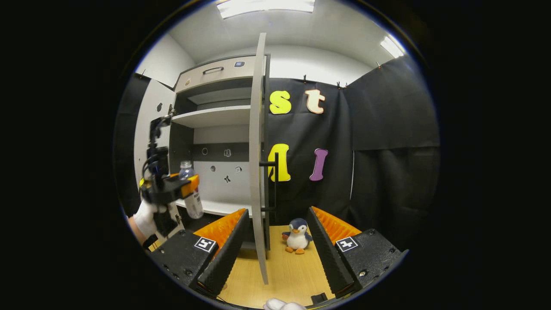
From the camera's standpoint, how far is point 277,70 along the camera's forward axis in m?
0.860

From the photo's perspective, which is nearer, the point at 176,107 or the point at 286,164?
the point at 176,107

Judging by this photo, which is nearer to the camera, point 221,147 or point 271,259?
point 271,259

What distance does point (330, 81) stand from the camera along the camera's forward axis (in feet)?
2.877

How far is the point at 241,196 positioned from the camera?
72.2 centimetres

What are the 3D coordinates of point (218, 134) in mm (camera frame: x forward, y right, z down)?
(664, -326, -200)

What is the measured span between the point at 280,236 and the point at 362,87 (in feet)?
4.659

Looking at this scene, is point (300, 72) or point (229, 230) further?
point (300, 72)

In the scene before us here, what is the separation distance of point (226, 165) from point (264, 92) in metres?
0.477

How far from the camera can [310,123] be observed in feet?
2.992

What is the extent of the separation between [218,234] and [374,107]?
110.4cm

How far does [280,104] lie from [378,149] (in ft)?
2.725

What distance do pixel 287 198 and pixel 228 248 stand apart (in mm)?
961

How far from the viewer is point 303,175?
3.217 feet

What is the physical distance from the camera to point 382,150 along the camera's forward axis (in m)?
0.666

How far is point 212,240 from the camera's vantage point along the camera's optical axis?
69 mm

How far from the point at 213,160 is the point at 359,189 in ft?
3.743

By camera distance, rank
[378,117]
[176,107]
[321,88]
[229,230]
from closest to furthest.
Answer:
[229,230] → [176,107] → [378,117] → [321,88]

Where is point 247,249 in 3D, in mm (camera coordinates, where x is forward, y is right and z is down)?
(524, -150, 504)

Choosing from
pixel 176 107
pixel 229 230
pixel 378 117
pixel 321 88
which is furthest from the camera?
pixel 321 88

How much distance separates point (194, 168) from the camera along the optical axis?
67.9 centimetres

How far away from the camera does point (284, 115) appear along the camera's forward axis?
90.0cm

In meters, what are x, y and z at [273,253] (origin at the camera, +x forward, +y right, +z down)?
(0.545, -0.012, 0.545)
